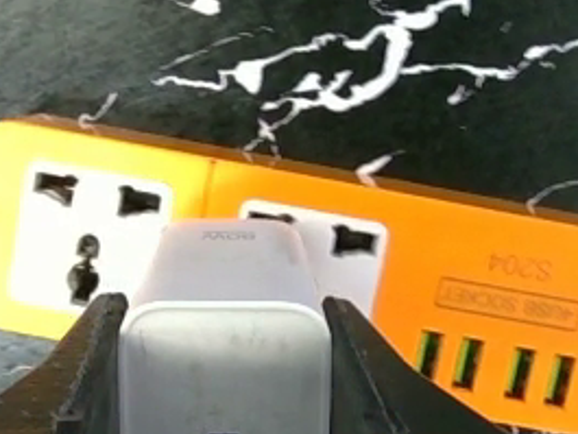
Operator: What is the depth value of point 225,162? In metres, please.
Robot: Estimated at 0.192 m.
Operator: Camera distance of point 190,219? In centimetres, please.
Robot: About 17.7 cm from the camera.
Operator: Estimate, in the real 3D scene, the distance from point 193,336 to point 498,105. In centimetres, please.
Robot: Somewhere around 12.8 cm.
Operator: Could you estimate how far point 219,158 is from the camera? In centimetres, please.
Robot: I'd estimate 19.4 cm.
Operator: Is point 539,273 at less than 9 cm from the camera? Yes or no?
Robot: No
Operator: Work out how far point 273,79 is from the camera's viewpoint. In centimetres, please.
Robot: Somewhere near 21.9 cm.
